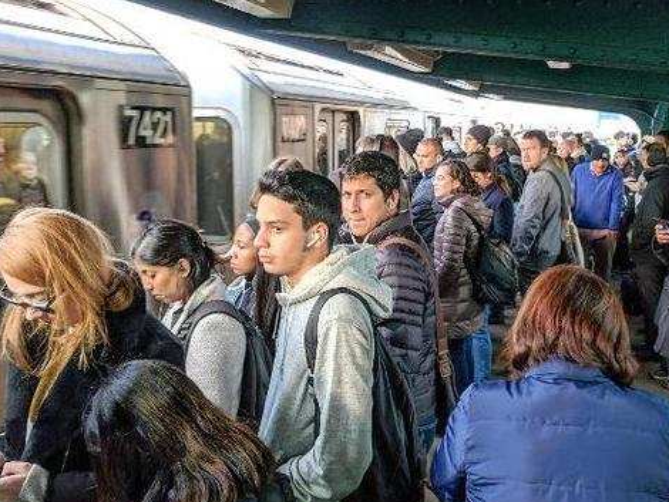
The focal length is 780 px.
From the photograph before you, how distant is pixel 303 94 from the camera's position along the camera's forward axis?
23.0 ft

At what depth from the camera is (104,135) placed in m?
3.79

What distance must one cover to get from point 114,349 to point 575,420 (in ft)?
4.10

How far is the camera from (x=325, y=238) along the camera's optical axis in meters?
2.35

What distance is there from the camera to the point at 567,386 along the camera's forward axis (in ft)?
5.77

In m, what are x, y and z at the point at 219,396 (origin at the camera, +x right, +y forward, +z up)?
(-0.32, 2.24, -0.41)

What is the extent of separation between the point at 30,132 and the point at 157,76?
1.01 meters

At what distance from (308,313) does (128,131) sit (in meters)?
2.15

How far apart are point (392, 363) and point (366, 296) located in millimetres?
279

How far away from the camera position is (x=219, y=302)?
7.56ft

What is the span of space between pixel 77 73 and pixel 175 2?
6.30 feet

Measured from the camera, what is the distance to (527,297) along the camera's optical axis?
192 cm

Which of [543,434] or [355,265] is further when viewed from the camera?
[355,265]

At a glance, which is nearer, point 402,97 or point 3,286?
point 3,286

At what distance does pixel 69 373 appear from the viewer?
2156 mm

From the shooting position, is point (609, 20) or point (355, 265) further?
point (609, 20)

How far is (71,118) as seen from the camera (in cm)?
364

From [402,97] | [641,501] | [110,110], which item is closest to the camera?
[641,501]

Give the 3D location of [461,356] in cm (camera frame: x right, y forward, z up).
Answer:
(71, 434, -59)

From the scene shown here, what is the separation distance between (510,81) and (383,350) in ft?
28.5

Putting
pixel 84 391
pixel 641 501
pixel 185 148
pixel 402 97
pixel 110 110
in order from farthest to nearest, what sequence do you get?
pixel 402 97 → pixel 185 148 → pixel 110 110 → pixel 84 391 → pixel 641 501

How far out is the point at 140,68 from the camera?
162 inches

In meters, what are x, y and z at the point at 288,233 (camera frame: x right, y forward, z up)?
(-0.13, 2.29, 0.05)
